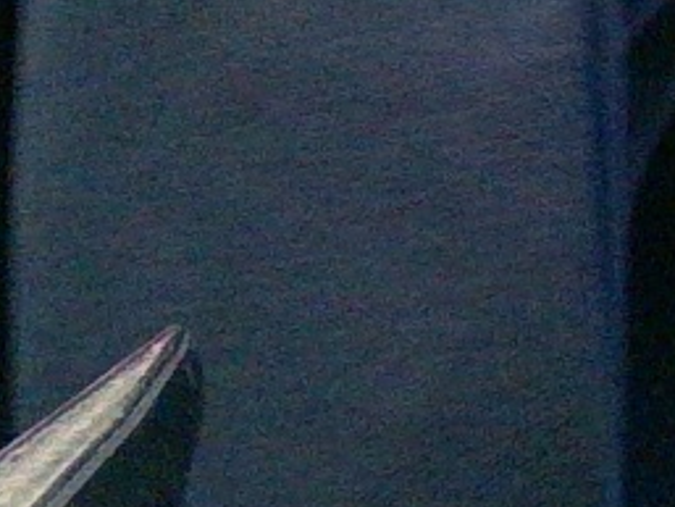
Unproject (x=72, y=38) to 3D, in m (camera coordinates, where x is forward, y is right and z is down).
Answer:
(0.157, -0.038, -0.031)

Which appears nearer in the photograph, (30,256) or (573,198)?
(573,198)

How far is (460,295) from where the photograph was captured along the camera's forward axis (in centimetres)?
13.8

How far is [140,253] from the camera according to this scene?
15.7cm

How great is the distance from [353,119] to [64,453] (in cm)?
7.0

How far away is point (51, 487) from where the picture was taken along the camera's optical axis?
8.0 centimetres

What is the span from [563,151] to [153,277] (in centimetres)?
6.2

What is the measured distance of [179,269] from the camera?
6.10 inches

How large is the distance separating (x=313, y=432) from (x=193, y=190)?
3.8 centimetres

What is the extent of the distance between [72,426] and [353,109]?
2.64 inches

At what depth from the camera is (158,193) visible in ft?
0.508

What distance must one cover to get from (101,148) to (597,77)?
72mm

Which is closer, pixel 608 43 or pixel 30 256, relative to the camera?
pixel 608 43

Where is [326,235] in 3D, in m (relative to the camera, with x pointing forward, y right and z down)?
(0.144, -0.001, -0.003)

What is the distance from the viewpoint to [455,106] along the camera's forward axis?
5.34 inches

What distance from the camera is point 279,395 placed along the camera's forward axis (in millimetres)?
150

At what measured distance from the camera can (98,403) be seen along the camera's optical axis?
9.0cm

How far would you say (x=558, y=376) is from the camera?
13.5 cm

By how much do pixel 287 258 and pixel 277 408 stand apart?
0.068 feet

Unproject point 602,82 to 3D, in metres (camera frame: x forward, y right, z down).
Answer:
(0.130, 0.034, -0.022)
